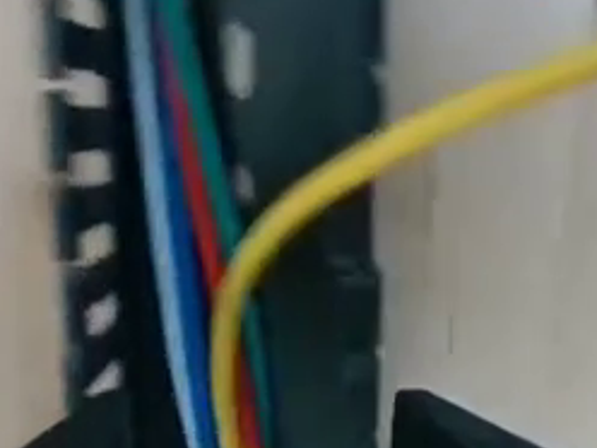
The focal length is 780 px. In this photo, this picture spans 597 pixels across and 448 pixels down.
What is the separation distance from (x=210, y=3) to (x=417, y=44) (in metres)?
0.040

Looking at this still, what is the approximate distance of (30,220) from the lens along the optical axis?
167 millimetres

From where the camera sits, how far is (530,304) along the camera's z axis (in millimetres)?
163

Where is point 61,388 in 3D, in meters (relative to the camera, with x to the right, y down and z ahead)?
(-0.054, 0.038, 0.171)

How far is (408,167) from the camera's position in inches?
6.34

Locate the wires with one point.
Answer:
[186, 290]

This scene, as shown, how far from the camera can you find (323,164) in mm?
151

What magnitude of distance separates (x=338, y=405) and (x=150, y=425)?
0.131ft

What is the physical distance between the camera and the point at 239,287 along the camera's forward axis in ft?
0.483

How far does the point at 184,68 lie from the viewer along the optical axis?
150mm

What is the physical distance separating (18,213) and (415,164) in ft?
0.279

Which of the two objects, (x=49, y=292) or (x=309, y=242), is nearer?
(x=309, y=242)

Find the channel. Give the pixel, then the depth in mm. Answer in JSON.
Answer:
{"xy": [321, 143], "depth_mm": 152}

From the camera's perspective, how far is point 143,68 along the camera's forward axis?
15.0 cm

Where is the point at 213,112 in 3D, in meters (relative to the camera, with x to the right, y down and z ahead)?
(-0.018, -0.022, 0.156)

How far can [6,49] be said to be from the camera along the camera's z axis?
163 millimetres
